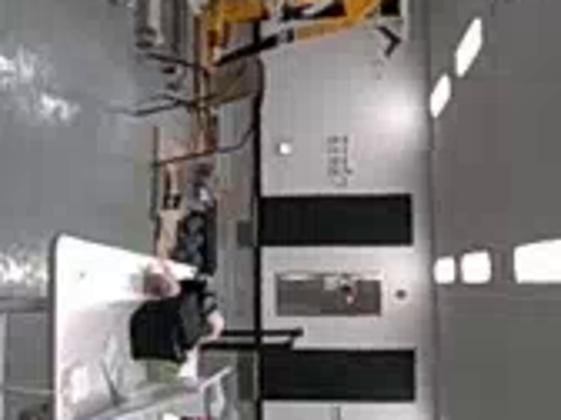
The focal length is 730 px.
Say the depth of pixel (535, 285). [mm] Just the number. 5367
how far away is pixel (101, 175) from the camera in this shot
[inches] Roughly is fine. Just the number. 145
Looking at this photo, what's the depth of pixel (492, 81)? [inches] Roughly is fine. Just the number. 259
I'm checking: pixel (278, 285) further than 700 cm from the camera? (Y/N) Y.
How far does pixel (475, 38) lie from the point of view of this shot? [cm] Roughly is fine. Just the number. 725
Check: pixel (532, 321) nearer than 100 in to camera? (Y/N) N.
